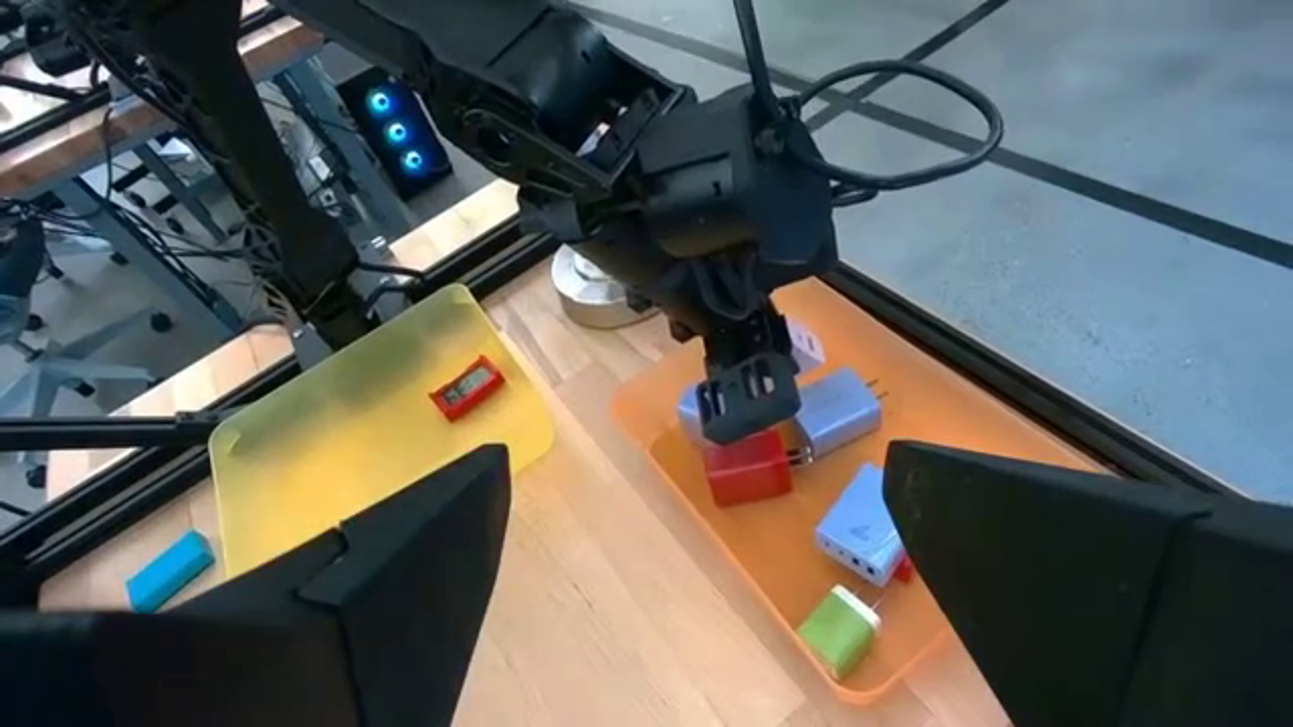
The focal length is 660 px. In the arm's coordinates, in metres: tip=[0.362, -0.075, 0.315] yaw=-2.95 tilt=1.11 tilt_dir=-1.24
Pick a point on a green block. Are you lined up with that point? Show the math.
Green block: pixel (841, 627)
Spot straight below the gripper: below the image
Error right in the image ≈ 0.021 m
Error up in the image ≈ 0.076 m
Image right, in the arm's axes = (cos(yaw), sin(yaw)) = (cos(-2.95), sin(-2.95)) = (-0.982, -0.190)
Image up, in the arm's axes = (-sin(yaw), cos(yaw)) = (0.190, -0.982)
Move = error right · image right + error up · image up = 0.021 · (-0.982, -0.190) + 0.076 · (0.190, -0.982) = (-0.006, -0.079) m
Target = tip + move = (0.362, -0.075) + (-0.006, -0.079) = (0.356, -0.154) m
Distance to move = √((-0.006)² + (-0.079)²) = 0.079 m
Lined up (within 0.02 m)? 0.079 ≥ 0.02, so no
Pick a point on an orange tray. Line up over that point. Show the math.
Orange tray: pixel (940, 410)
Spot straight below the gripper: below the image
Error right in the image ≈ 0.116 m
Error up in the image ≈ 0.221 m
Image right, in the arm's axes = (cos(yaw), sin(yaw)) = (cos(-2.95), sin(-2.95)) = (-0.982, -0.190)
Image up, in the arm's axes = (-sin(yaw), cos(yaw)) = (0.190, -0.982)
Move = error right · image right + error up · image up = 0.116 · (-0.982, -0.190) + 0.221 · (0.190, -0.982) = (-0.072, -0.239) m
Target = tip + move = (0.362, -0.075) + (-0.072, -0.239) = (0.290, -0.314) m
Distance to move = √((-0.072)² + (-0.239)²) = 0.250 m
Lined up to begin with (within 0.02 m)? 0.250 ≥ 0.02, so no
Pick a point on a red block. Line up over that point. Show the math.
Red block: pixel (748, 465)
Spot straight below the gripper: below the image
Error right in the image ≈ -0.019 m
Error up in the image ≈ 0.182 m
Image right, in the arm's axes = (cos(yaw), sin(yaw)) = (cos(-2.95), sin(-2.95)) = (-0.982, -0.190)
Image up, in the arm's axes = (-sin(yaw), cos(yaw)) = (0.190, -0.982)
Move = error right · image right + error up · image up = -0.019 · (-0.982, -0.190) + 0.182 · (0.190, -0.982) = (0.053, -0.175) m
Target = tip + move = (0.362, -0.075) + (0.053, -0.175) = (0.415, -0.250) m
Distance to move = √(0.053² + (-0.175)²) = 0.183 m
Lined up to begin with (within 0.02 m)? 0.183 ≥ 0.02, so no
